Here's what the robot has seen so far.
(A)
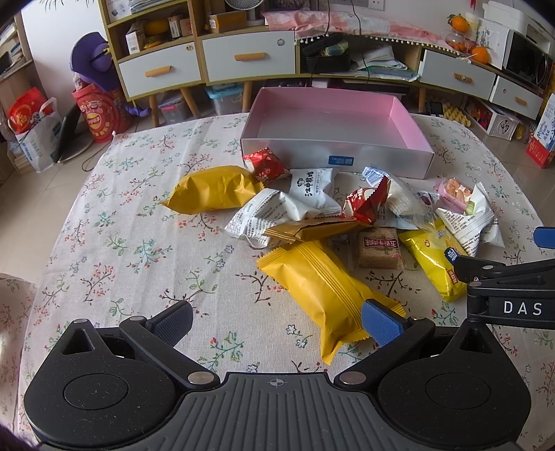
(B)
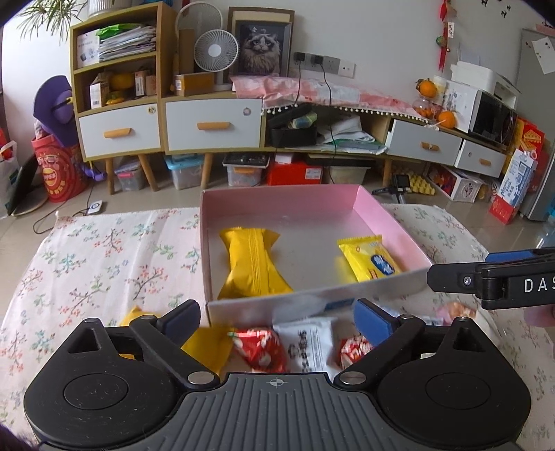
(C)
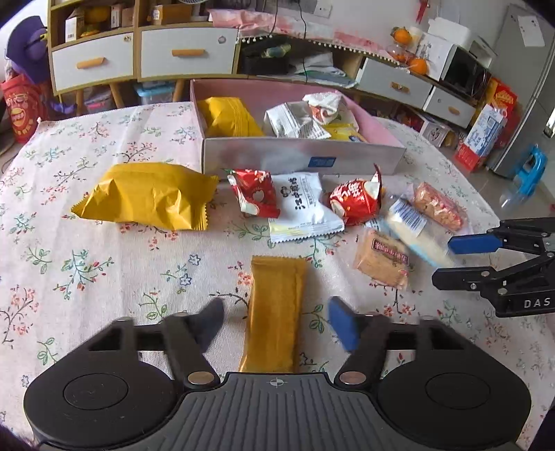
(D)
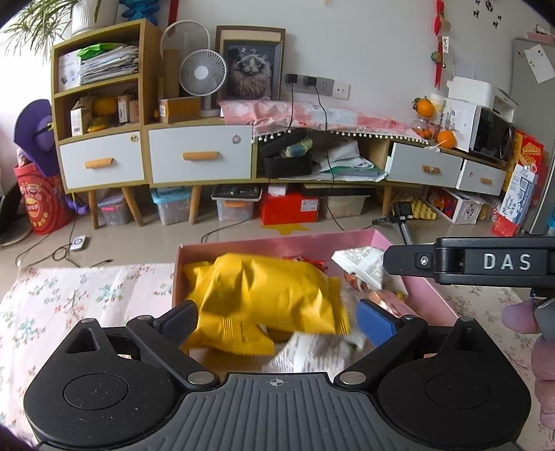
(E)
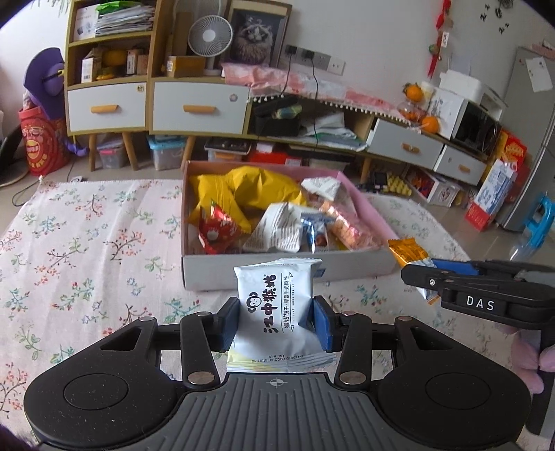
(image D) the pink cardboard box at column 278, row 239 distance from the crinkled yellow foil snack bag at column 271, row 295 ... 12.6 cm
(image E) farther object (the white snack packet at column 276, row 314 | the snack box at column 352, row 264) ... the snack box
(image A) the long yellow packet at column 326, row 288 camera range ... 18.7 cm
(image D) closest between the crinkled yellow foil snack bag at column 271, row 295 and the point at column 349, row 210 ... the crinkled yellow foil snack bag at column 271, row 295
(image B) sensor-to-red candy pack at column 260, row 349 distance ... 18.9 cm
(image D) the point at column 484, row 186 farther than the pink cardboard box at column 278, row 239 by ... 80.7 cm
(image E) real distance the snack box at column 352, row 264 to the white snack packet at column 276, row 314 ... 16.3 cm
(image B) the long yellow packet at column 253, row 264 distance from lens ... 24.8 cm
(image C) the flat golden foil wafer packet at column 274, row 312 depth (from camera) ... 15.5 cm
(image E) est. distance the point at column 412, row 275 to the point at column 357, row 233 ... 8.9 cm
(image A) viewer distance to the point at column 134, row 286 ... 24.4 cm
